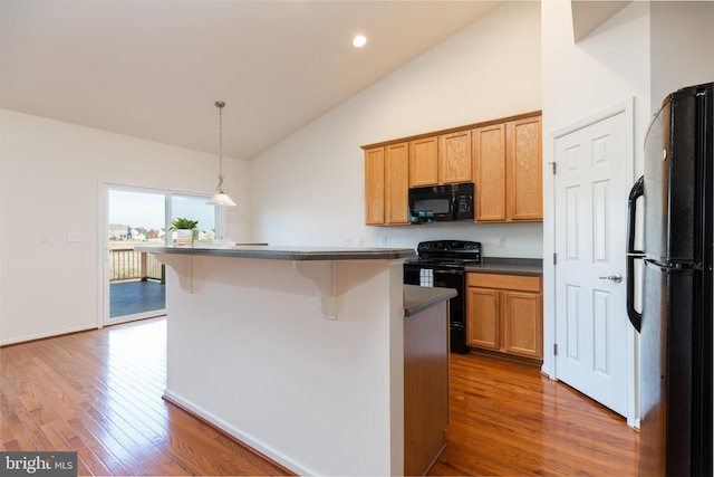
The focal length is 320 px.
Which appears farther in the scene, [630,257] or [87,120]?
[87,120]

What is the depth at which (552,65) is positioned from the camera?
9.06 ft

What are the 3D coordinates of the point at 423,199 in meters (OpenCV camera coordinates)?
(0.81, -0.48, 3.91)

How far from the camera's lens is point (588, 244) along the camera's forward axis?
7.87ft

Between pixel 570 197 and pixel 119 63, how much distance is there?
4.47m

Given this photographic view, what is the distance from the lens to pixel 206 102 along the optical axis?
13.9 feet

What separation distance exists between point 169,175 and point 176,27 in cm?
262

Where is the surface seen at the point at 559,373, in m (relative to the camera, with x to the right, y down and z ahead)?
(1.69, 1.13, 2.67)

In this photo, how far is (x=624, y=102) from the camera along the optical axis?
2076 millimetres

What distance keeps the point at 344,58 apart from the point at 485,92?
179 centimetres

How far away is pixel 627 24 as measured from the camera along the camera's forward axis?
209 centimetres

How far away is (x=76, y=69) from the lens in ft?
10.8

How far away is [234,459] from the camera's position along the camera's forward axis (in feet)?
5.65

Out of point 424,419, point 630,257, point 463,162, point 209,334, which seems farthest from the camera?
point 463,162

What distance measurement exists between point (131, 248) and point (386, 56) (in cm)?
456

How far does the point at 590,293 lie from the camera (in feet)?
7.80

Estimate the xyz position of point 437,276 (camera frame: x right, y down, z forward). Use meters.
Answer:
(0.88, 0.41, 3.48)

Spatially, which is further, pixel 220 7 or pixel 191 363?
pixel 220 7

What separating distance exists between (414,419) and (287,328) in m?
0.74

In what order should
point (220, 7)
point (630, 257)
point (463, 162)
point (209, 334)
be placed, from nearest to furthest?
point (630, 257) → point (209, 334) → point (220, 7) → point (463, 162)

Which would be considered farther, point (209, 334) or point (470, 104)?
point (470, 104)

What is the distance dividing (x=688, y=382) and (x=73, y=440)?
285cm

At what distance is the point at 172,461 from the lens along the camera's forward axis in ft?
5.65
